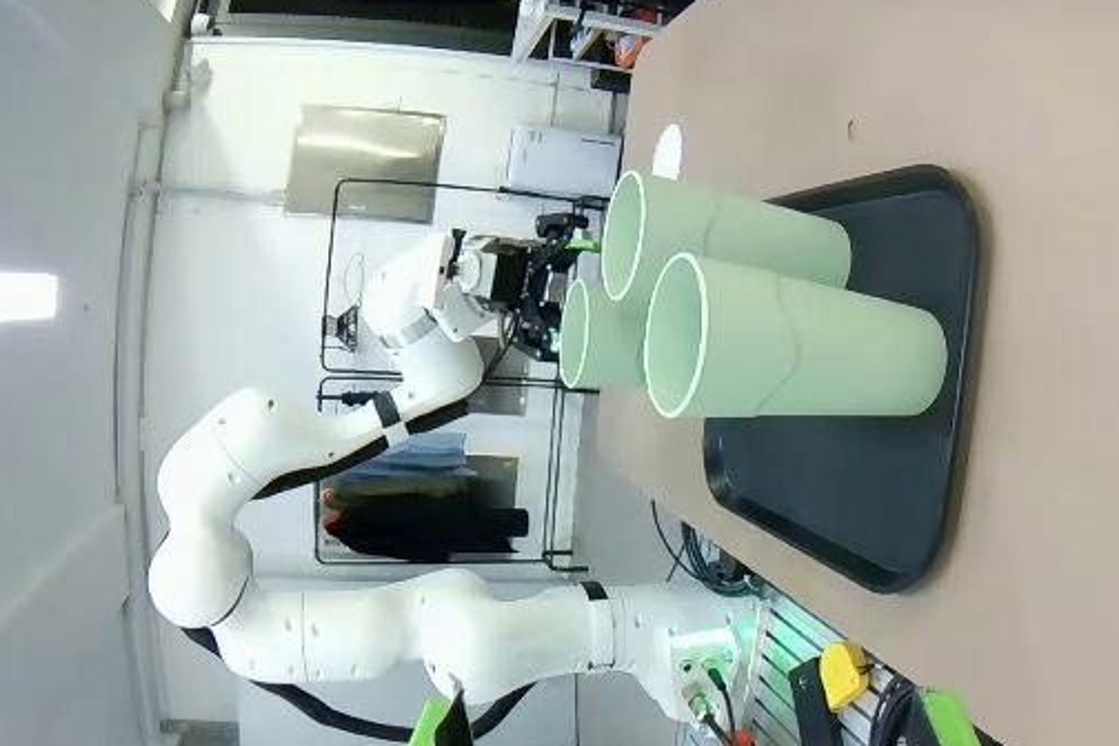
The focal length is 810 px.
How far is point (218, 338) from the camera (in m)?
3.730
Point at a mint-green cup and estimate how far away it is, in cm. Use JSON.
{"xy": [747, 340], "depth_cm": 38.6}
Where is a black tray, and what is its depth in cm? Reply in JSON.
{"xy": [851, 489], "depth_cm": 53.7}
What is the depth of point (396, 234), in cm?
392.9
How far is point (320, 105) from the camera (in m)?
3.658
